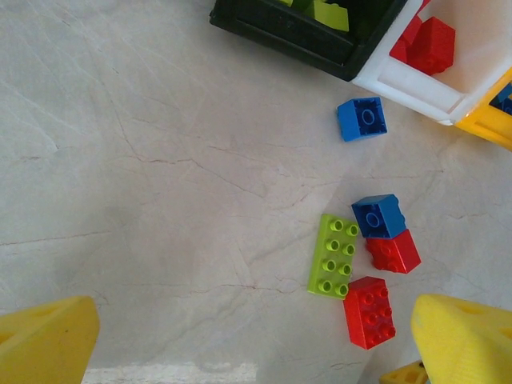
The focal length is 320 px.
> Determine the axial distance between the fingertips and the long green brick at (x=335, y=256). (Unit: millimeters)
134 mm
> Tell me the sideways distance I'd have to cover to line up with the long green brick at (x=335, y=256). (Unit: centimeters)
6.7 cm to the right
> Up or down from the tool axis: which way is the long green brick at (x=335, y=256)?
down
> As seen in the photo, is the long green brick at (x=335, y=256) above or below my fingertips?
above
